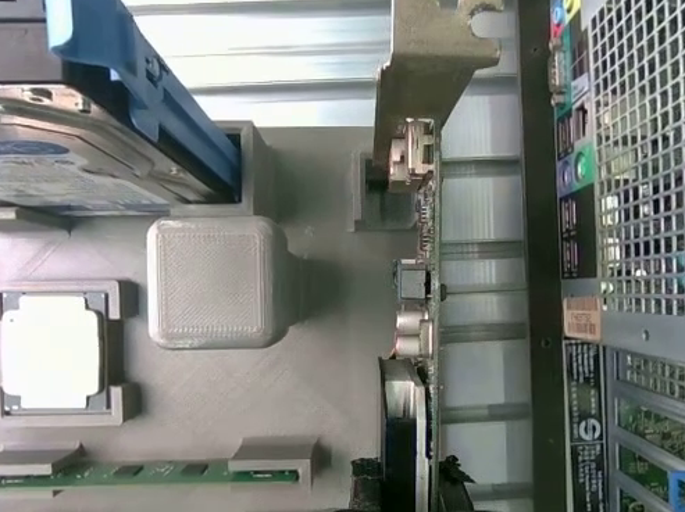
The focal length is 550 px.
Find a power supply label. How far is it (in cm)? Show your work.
Pixel: (585, 428)
Edge pixels: (567, 433), (603, 431)
Apparent size = √((603 − 567)² + (433 − 431)²) = 36 px
Real size ≈ 1.7 cm
Depth = focal length × real size / apparent size = 550 × 1.7 / 36 = 26.0 cm
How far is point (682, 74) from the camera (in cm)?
15.2
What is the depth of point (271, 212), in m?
0.250
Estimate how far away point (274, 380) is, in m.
0.260
